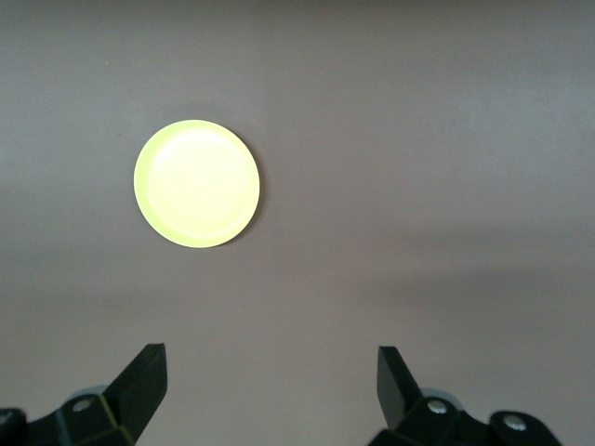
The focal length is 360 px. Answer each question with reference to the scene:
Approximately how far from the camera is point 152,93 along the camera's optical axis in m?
0.517

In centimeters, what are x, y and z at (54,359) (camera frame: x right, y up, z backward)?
(-39.7, -21.8, -57.5)

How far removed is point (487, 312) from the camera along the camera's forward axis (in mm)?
535

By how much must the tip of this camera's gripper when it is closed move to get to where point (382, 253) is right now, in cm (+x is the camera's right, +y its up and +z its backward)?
(13.2, 1.7, -36.5)

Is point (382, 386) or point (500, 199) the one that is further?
point (500, 199)

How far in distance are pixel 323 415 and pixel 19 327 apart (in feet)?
1.659

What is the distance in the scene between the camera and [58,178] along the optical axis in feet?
1.767

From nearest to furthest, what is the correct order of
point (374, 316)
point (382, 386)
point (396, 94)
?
1. point (382, 386)
2. point (396, 94)
3. point (374, 316)

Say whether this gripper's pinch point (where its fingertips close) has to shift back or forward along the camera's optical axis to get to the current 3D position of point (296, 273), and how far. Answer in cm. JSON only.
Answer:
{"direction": "forward", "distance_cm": 37.5}

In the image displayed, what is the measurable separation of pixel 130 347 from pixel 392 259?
1.416 feet

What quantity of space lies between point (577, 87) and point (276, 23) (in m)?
0.425

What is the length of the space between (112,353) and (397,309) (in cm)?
45.2

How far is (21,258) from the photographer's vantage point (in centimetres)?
55.6

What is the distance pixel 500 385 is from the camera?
547mm

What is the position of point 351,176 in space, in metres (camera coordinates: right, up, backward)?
(0.075, 0.070, -0.518)

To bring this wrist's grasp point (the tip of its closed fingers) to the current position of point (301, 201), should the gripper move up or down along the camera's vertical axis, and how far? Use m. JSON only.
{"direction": "up", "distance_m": 0.094}

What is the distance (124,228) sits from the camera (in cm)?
54.3

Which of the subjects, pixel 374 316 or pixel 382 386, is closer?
pixel 382 386

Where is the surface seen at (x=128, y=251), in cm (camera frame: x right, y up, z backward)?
(-26.1, -4.1, -54.7)

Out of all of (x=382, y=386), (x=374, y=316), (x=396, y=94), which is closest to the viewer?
(x=382, y=386)

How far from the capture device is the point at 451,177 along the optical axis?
512 mm

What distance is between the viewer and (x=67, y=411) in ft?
0.336

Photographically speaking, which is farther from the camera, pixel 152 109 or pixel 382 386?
pixel 152 109

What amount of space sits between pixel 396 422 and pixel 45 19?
2.168 ft

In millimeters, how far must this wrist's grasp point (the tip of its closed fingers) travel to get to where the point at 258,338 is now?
411

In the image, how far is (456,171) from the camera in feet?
1.677

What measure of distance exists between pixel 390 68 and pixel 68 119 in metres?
0.474
